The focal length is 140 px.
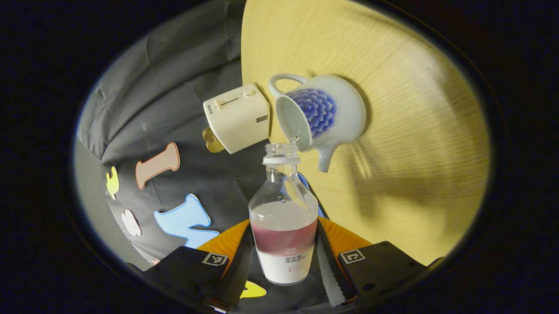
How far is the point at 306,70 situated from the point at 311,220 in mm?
192

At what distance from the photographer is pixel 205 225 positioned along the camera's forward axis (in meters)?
0.443

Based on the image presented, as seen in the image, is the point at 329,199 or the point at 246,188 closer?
the point at 329,199

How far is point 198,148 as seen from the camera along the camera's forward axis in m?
0.497

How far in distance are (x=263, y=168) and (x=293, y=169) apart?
0.433m

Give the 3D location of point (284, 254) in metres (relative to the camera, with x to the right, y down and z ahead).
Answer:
(0.003, 0.094, 0.094)

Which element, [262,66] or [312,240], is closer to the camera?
[312,240]

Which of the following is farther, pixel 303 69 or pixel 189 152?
pixel 189 152

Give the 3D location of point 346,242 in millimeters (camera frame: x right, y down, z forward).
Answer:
(51, 74, 81)

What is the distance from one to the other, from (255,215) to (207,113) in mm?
294

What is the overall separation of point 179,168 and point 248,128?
371 millimetres

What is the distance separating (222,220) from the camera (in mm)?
466

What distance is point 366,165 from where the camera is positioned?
0.155 meters

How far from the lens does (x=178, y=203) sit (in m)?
0.439

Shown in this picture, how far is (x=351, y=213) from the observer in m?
0.237

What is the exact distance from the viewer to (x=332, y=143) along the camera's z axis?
0.114 m

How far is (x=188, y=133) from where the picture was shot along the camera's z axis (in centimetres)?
47.2

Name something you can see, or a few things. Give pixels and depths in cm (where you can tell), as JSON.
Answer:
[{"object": "lidless teapot", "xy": [321, 115]}, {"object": "water bottle", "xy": [284, 226]}, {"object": "table", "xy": [415, 144]}, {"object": "toaster", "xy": [238, 117], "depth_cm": 31.1}]
